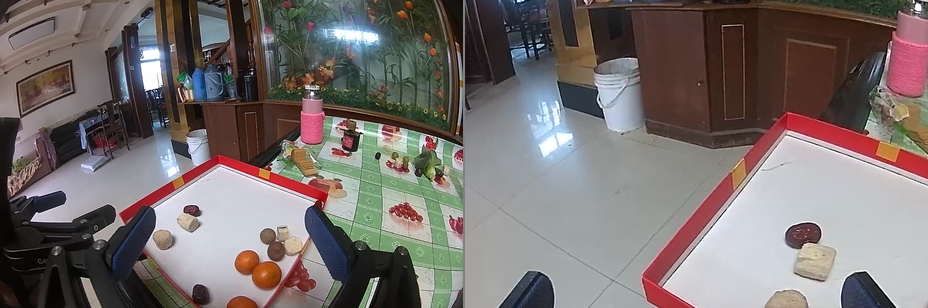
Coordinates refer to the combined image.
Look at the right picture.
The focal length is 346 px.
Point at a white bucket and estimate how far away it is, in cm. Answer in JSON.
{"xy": [620, 95], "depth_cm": 184.6}
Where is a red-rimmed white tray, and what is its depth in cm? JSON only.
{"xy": [701, 237], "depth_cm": 26.9}
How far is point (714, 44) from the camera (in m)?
1.454
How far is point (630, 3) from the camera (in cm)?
148.8
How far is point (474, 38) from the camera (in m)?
2.790
